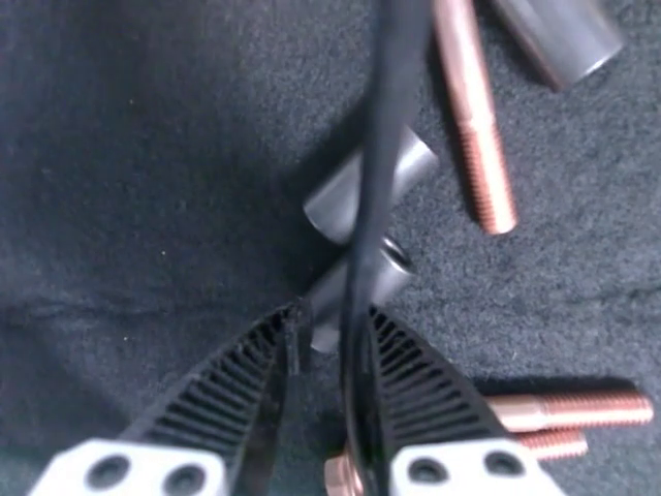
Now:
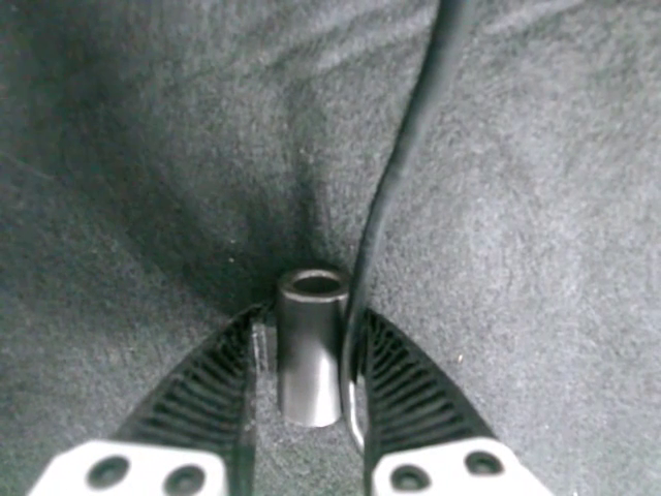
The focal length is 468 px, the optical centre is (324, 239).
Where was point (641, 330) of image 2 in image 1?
out of view
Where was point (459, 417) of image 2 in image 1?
on the gripper
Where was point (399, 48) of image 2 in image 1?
out of view
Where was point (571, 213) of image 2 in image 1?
out of view
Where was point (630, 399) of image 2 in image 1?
out of view
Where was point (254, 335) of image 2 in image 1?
on the gripper
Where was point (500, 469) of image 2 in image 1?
on the gripper
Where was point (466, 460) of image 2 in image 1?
on the gripper
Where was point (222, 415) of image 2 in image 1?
on the gripper
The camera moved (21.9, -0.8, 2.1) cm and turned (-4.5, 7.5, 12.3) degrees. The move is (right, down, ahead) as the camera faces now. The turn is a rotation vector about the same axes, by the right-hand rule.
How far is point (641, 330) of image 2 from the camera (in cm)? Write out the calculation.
In image 1: out of view, so can't triangulate
Depth ≈ 18.7 cm
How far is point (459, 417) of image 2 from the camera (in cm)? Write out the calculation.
In image 1: it moves with the camera, so can't triangulate
Depth ≈ 8.8 cm
